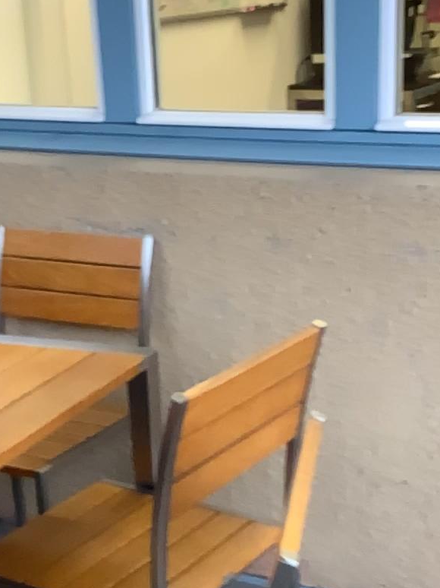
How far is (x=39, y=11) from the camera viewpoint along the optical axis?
4058 mm

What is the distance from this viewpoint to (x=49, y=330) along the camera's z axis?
300cm

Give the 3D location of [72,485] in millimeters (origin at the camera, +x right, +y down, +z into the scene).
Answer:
(-387, 499, 3169)

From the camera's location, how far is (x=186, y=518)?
2112mm

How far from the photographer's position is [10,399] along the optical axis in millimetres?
2109

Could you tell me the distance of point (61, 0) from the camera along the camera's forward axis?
4.06 m

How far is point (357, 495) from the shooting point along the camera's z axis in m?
2.79

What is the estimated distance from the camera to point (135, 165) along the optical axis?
9.50 ft

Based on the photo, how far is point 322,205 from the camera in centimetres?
267

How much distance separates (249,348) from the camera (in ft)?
9.31
